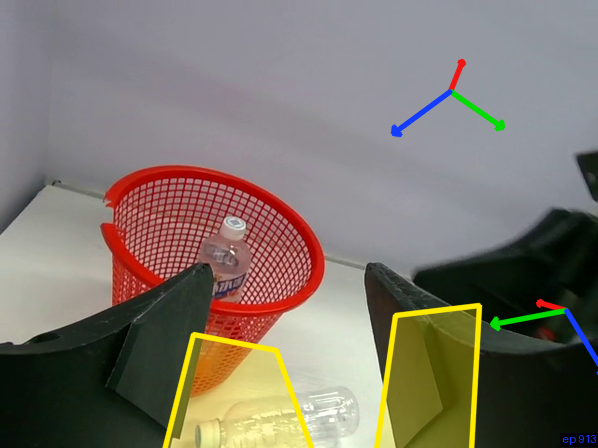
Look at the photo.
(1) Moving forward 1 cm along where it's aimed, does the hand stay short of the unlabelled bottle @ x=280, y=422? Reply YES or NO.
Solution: YES
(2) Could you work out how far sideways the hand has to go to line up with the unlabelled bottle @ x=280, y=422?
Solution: left by 2.2 cm
